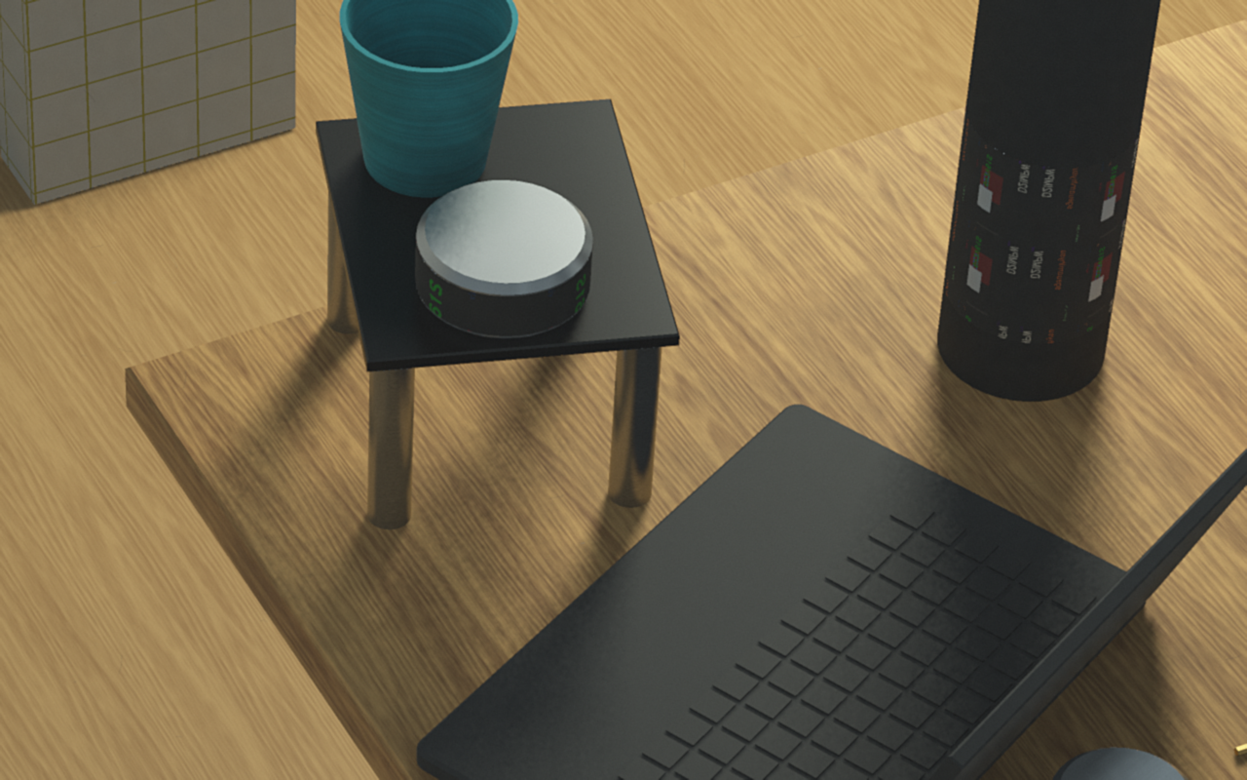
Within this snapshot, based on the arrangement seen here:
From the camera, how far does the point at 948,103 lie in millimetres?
3823

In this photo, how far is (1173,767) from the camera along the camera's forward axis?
2.020 metres

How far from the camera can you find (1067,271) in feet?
7.617

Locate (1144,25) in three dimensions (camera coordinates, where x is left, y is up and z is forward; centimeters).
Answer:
(-25.2, 17.6, 223.6)

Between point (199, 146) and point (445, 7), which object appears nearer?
point (445, 7)

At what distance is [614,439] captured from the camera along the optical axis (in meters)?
2.282

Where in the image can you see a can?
(504, 258)

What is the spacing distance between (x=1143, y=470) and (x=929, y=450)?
4.27 inches

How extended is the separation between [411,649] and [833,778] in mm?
218

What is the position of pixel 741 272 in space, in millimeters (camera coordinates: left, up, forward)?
(-63, 62, 2444)

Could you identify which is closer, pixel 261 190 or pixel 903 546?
pixel 903 546

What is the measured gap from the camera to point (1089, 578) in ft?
7.432

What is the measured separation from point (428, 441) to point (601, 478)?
0.091m

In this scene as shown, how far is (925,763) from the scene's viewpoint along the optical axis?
216.5 centimetres

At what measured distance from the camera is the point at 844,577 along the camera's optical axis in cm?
225.6

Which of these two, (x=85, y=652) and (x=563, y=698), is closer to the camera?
(x=563, y=698)

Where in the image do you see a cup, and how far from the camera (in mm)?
(427, 87), 2229 mm

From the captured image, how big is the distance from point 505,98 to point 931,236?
1.360m

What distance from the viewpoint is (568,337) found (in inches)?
87.26
